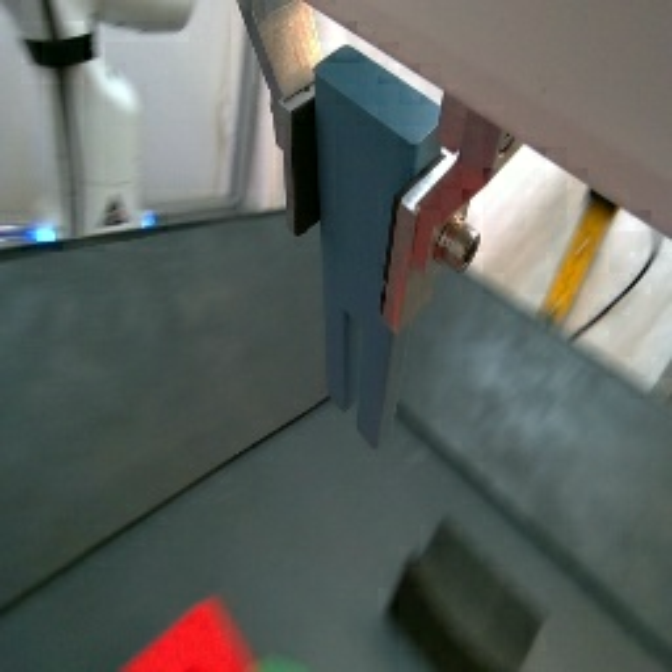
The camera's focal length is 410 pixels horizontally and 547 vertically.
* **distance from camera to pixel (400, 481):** 53.4cm.
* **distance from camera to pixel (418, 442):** 59.7cm.
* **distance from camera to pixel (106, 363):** 39.6cm.
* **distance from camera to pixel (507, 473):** 55.0cm.
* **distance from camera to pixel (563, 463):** 53.4cm.
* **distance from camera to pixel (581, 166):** 6.8cm.
